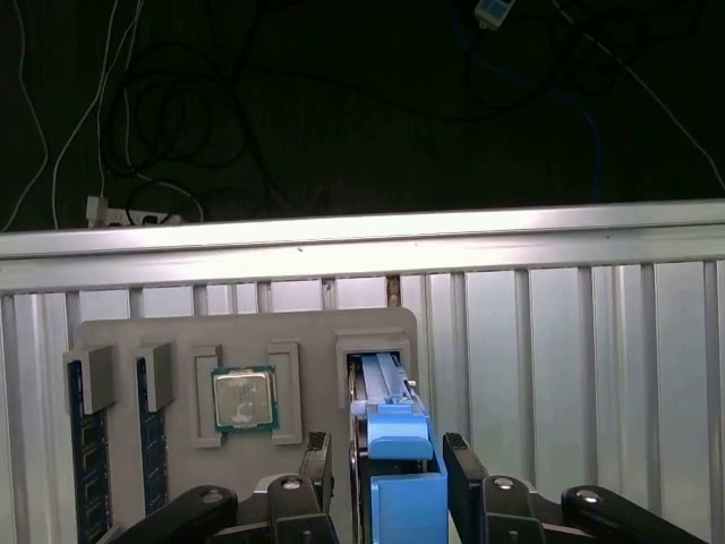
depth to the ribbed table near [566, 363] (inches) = 11.0
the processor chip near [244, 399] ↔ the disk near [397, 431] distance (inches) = 6.2
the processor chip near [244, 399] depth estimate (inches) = 10.1
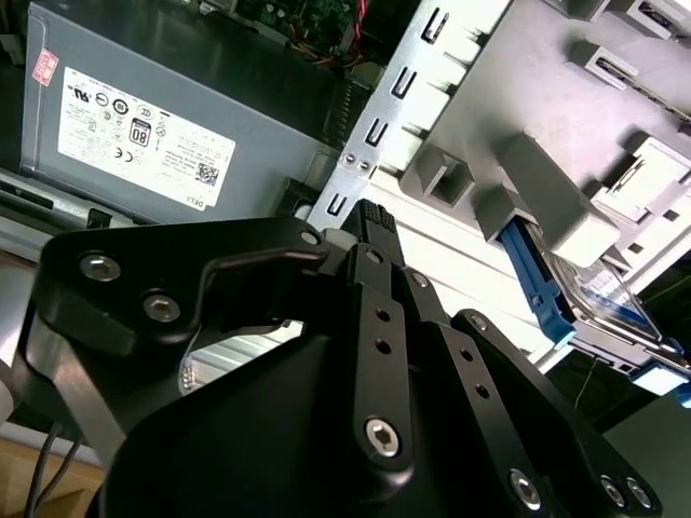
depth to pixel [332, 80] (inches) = 11.3
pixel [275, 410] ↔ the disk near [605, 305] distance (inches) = 11.0
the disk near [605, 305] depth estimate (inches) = 11.0
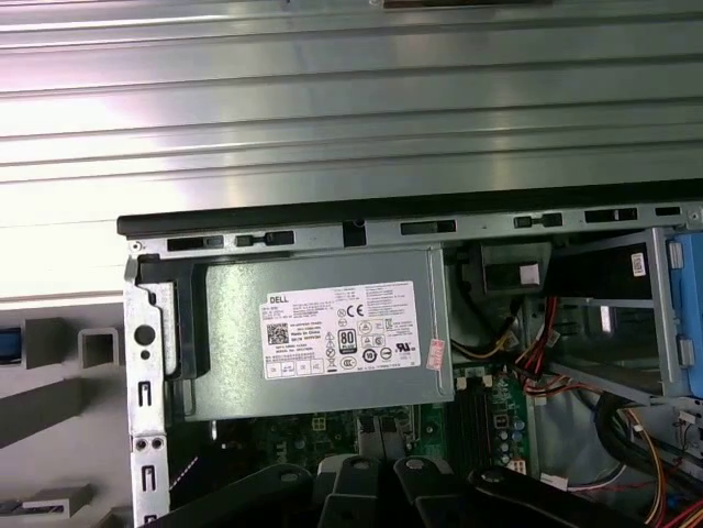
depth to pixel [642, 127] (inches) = 15.3
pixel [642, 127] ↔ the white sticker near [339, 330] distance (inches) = 14.1
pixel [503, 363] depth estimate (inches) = 13.4
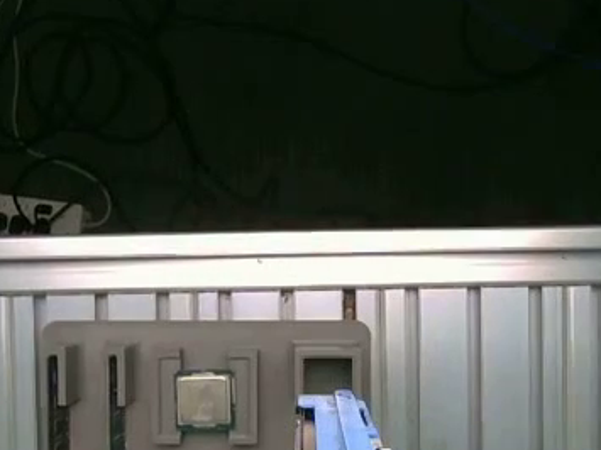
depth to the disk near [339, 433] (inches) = 7.2
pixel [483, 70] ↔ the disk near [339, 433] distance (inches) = 47.3
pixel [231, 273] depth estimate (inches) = 16.9
